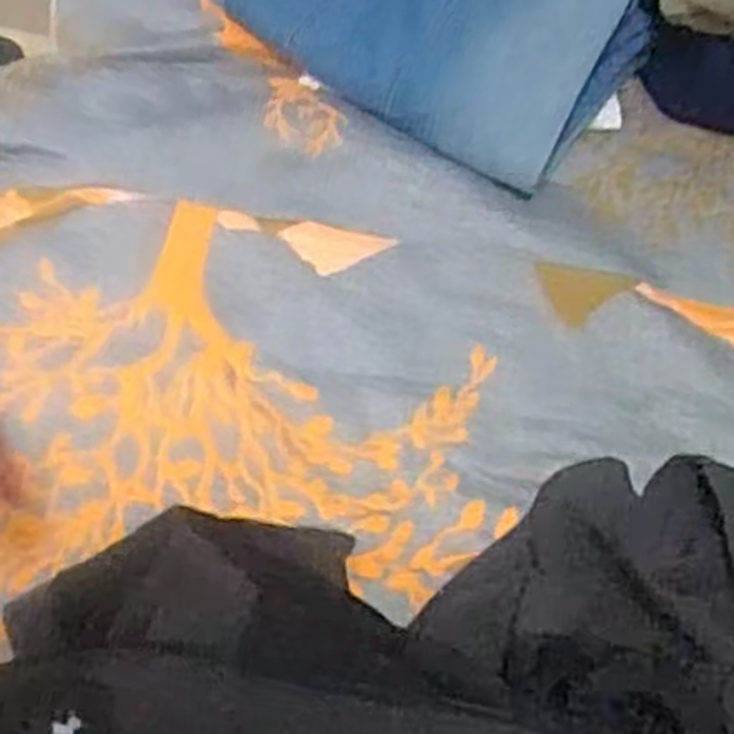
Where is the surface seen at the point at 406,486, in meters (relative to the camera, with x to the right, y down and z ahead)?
(0.027, 0.085, 0.782)

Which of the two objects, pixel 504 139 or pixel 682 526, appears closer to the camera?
pixel 682 526

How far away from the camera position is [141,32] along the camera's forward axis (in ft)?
2.984

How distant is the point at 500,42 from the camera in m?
0.900

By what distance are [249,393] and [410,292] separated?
153 mm

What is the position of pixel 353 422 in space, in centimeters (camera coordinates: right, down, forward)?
(-1.1, 4.0, 80.0)

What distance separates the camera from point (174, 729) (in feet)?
2.172

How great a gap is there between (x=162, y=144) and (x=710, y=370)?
0.474 meters

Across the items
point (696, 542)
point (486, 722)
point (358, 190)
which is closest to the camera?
point (486, 722)

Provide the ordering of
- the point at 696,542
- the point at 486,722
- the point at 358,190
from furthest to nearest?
1. the point at 358,190
2. the point at 696,542
3. the point at 486,722

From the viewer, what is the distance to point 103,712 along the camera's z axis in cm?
67.0

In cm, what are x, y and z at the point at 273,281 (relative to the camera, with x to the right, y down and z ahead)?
(-7.4, -6.7, 83.4)

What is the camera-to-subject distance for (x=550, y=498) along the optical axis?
2.371ft

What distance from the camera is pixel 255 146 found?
0.865m

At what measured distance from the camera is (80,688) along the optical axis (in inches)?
26.61

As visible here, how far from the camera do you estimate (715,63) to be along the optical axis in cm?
90.2

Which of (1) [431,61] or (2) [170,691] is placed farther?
(1) [431,61]

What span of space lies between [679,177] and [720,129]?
0.060m

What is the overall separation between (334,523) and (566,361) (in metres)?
0.223

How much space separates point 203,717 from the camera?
0.663m

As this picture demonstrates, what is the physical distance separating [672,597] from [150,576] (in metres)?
0.335

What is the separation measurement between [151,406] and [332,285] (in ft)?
0.571

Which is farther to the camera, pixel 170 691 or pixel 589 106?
pixel 589 106
